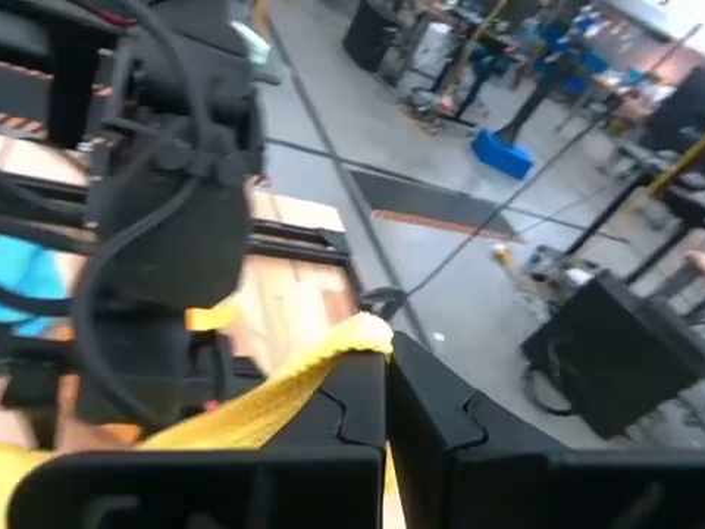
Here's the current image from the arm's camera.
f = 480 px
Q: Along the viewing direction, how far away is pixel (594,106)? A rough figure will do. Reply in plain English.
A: Its depth is about 5.2 meters.
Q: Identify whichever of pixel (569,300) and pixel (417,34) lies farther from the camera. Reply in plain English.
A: Pixel (417,34) is farther.
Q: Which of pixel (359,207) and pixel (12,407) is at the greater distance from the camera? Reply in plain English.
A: I think pixel (359,207).
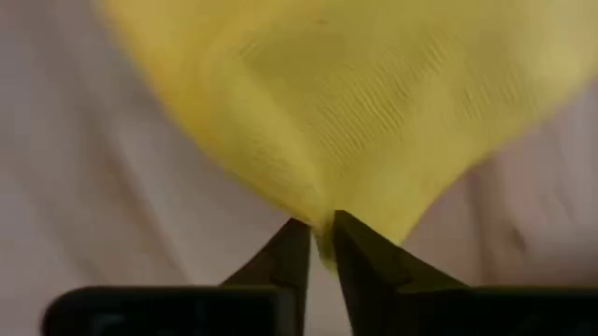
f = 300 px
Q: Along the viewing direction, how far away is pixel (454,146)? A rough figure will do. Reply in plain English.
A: Its depth is about 0.1 meters.
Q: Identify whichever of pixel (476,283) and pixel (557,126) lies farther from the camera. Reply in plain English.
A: Pixel (476,283) is farther.
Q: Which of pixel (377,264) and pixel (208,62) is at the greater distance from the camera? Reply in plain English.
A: I think pixel (208,62).
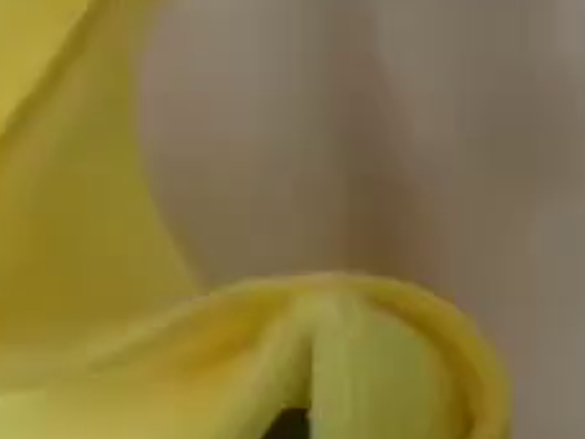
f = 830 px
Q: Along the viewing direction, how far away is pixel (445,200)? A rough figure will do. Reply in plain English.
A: Its depth is about 0.3 meters.
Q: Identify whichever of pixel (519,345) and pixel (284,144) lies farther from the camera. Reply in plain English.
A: Pixel (284,144) is farther.
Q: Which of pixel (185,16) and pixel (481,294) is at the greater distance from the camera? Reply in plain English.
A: I think pixel (185,16).
